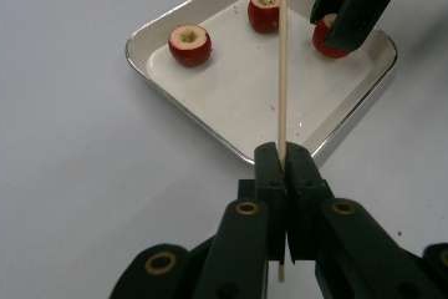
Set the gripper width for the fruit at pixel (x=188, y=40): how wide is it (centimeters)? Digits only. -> 2.8
